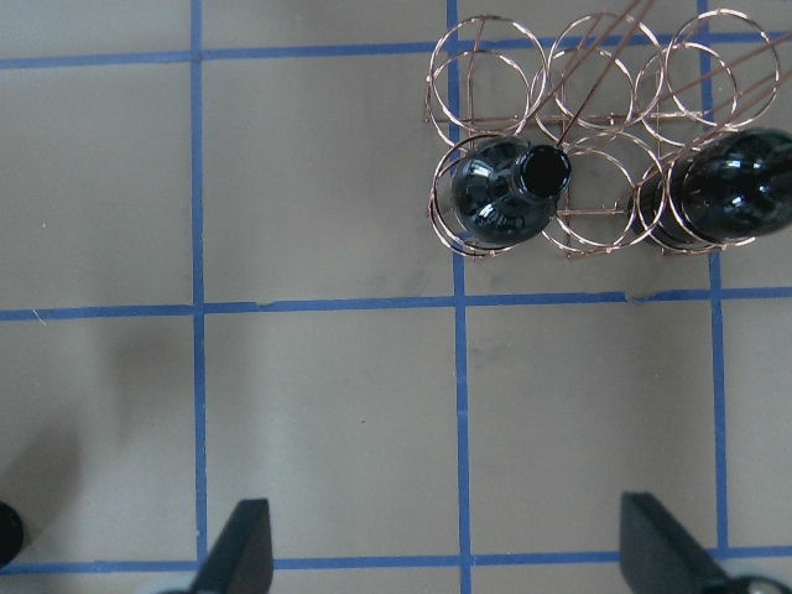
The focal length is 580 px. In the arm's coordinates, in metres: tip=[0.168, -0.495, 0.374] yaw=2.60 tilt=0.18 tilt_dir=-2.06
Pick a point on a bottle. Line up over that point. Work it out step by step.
Bottle: pixel (730, 192)
Going straight down, the gripper lands at: (418, 388)
Error right in the picture: about 0.202 m
Error up in the picture: about 0.137 m
Picture right, in the arm's axes = (cos(yaw), sin(yaw)) = (cos(2.60), sin(2.60)) = (-0.857, 0.516)
Picture up, in the arm's axes = (-sin(yaw), cos(yaw)) = (-0.516, -0.857)
Move = error right * picture right + error up * picture up = 0.202 * (-0.857, 0.516) + 0.137 * (-0.516, -0.857) = (-0.244, -0.013) m
Goal = tip + move = (0.168, -0.495) + (-0.244, -0.013) = (-0.076, -0.508) m
Distance to move = sqrt((-0.244)^2 + (-0.013)^2) = 0.244 m
Lined up before moving (within 0.02 m)? 0.244 >= 0.02, so no
